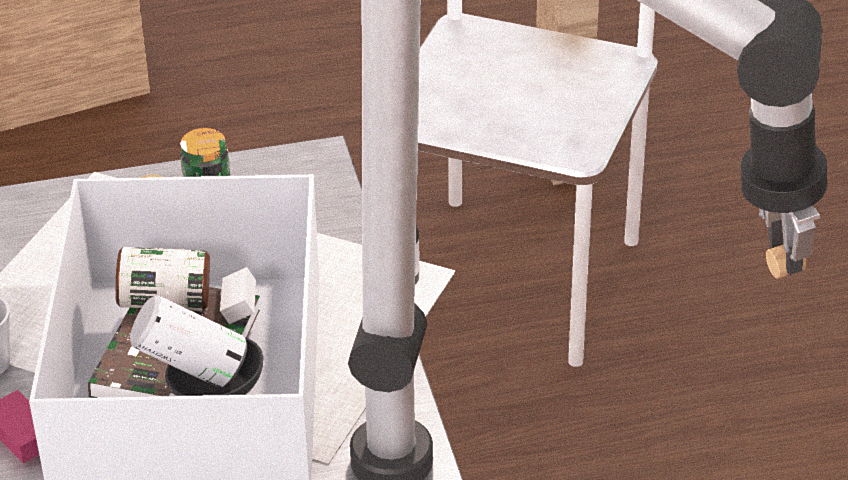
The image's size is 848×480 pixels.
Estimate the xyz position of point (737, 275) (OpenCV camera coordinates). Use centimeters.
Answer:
(62.3, 7.1, 392.9)

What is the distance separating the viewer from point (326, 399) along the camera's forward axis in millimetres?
2408

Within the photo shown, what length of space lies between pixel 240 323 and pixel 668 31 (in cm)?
239.6

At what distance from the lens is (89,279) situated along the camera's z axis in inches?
100.46

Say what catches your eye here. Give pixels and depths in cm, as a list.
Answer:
- can [162, 277]: 239.1 cm

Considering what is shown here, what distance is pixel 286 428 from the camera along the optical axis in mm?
2198

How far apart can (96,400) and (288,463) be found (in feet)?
0.753

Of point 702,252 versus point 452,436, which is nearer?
point 452,436

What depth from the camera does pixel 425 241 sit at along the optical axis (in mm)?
4023

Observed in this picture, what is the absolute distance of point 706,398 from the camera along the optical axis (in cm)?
365.9

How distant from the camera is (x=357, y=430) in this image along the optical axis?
7.612 feet

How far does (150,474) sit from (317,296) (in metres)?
0.383

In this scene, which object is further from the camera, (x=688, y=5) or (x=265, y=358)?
(x=265, y=358)

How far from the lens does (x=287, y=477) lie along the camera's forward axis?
224.8cm

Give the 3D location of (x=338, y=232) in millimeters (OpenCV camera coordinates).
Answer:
(-115, -10, 2661)

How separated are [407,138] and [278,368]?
1.793ft

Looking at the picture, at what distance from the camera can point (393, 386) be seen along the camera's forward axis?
2.190 metres

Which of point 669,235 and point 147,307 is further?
point 669,235
